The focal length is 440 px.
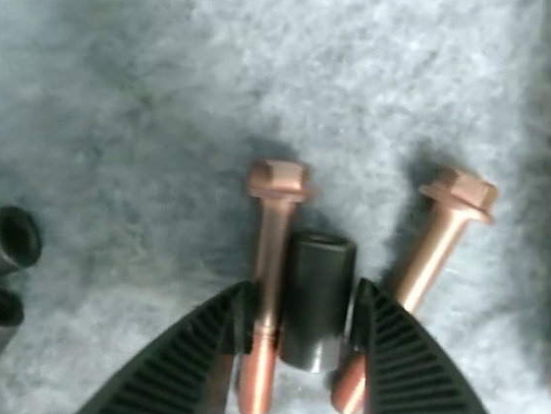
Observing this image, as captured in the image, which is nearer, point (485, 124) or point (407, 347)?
point (407, 347)

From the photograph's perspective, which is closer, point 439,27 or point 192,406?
point 192,406

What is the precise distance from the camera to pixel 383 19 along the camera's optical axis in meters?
0.11

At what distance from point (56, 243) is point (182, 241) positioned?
0.04m

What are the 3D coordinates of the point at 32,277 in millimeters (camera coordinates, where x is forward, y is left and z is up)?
(127, 68, -20)

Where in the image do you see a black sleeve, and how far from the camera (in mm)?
(317, 296), 107 mm

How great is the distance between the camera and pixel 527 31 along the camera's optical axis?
0.371 ft

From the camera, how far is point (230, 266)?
0.403 ft

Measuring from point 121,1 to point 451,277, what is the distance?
0.11 meters

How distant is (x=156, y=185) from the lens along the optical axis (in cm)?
12.2

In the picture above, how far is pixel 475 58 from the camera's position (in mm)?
114

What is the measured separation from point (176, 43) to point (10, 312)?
86mm

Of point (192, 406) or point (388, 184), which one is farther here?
point (388, 184)

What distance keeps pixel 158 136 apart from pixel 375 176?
0.195ft

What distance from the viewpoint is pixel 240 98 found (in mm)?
118

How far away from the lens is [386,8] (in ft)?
0.38

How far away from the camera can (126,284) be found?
125 mm

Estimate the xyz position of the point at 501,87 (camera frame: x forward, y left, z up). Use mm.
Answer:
(115, -59, 31)
